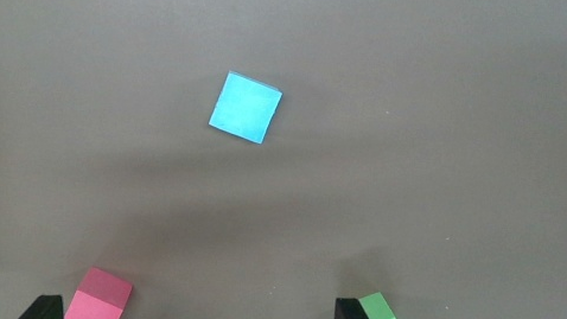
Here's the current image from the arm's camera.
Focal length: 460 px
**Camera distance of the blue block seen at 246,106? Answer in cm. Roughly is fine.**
49 centimetres

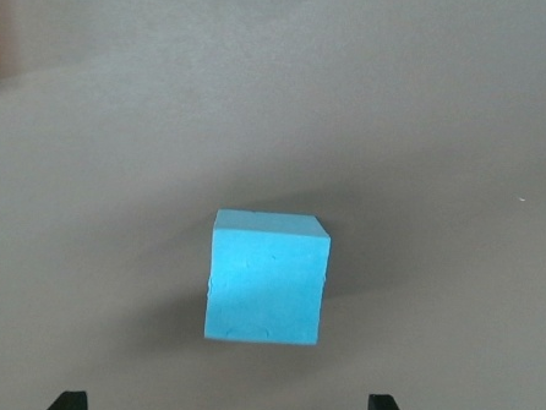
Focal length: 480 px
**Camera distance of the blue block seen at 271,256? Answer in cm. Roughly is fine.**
24 centimetres

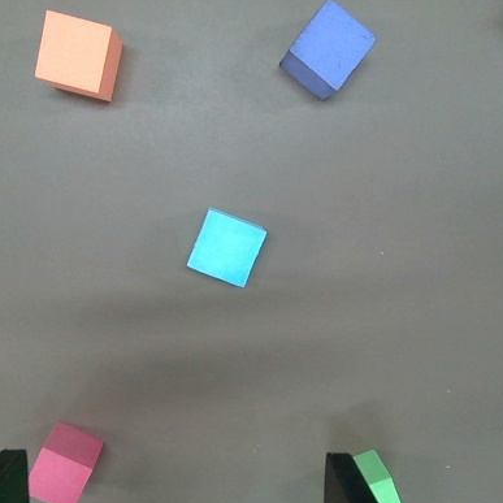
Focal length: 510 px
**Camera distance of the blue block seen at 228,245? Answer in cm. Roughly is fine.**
49 centimetres

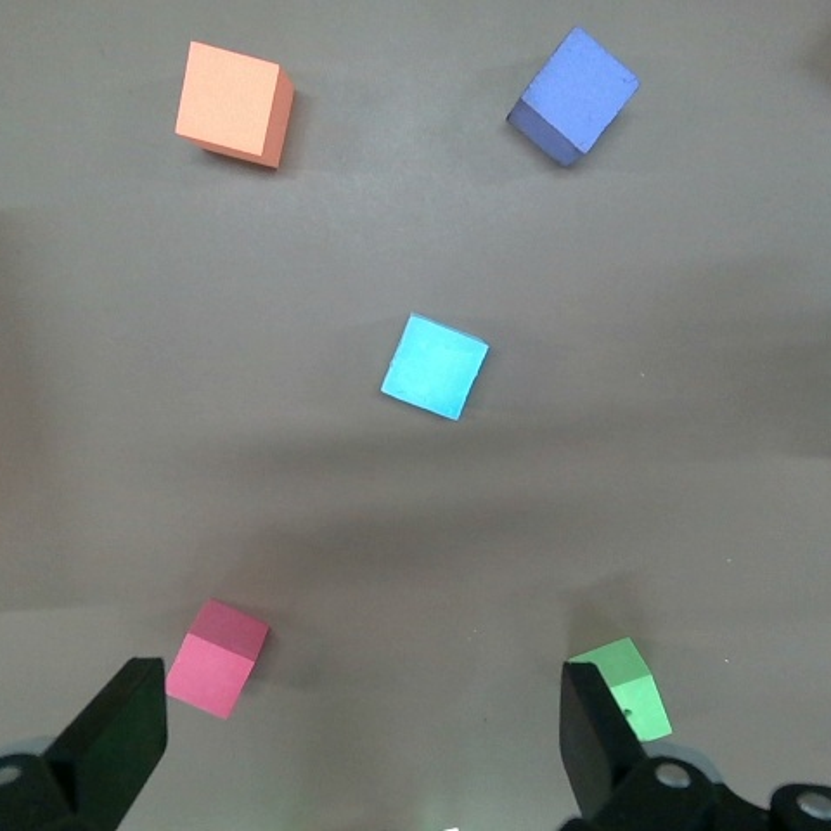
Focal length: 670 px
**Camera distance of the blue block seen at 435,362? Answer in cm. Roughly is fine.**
49 centimetres

